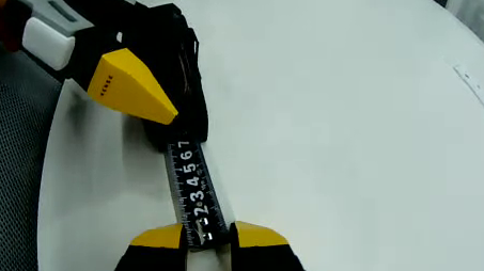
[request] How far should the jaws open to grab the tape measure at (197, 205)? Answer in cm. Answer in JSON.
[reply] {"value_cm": 2.4}
